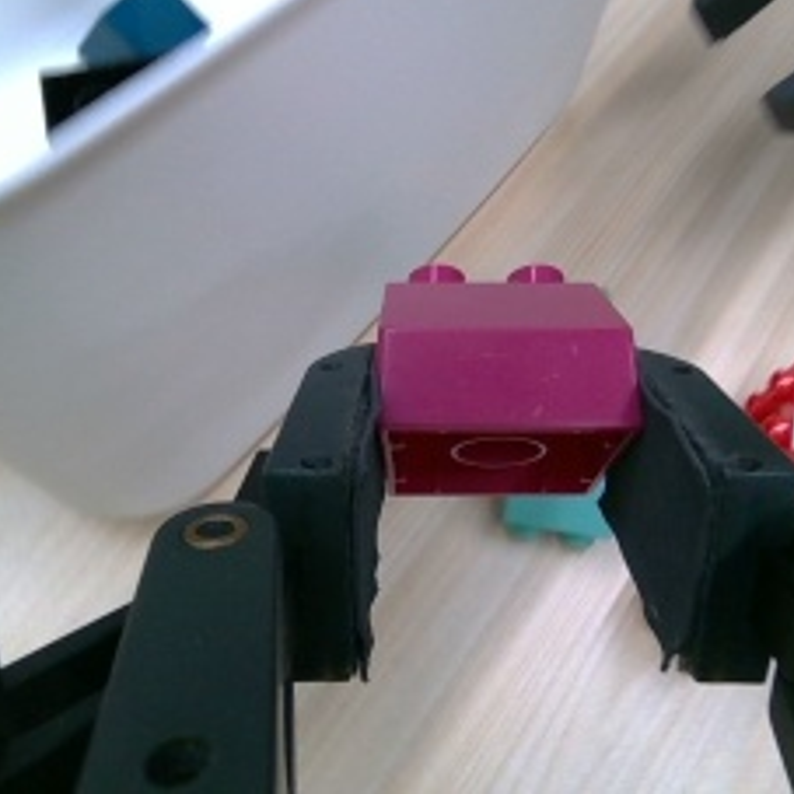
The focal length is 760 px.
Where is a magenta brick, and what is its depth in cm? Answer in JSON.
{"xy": [501, 390], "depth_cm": 9.2}
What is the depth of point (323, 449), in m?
0.078
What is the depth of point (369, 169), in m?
0.169
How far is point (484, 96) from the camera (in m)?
0.205
